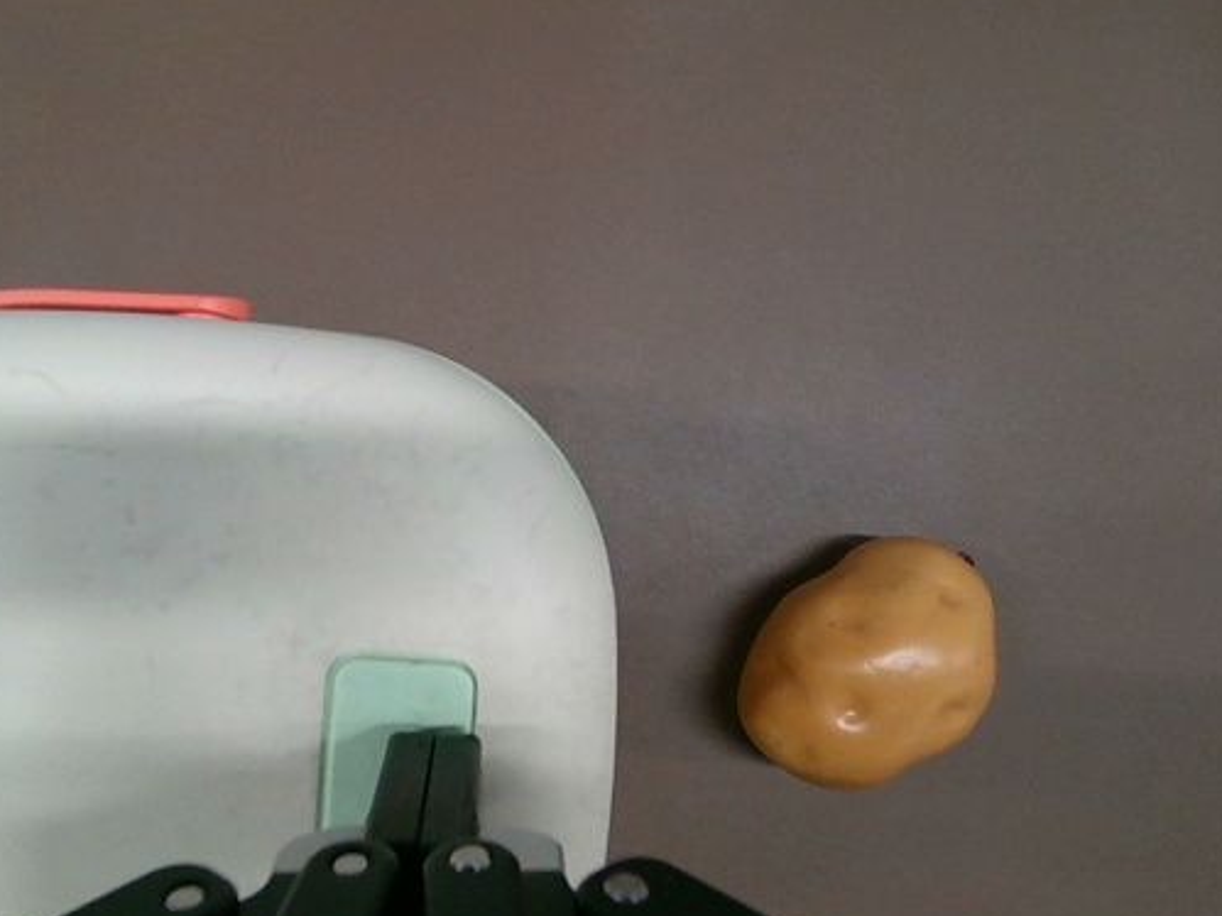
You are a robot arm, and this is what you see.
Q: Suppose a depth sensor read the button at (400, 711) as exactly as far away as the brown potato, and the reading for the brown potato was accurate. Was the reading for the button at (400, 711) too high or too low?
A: too high
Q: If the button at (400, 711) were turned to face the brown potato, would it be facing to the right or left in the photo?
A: right
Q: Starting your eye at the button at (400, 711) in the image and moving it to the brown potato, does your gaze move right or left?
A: right
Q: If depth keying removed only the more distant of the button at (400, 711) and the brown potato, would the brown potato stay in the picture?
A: no
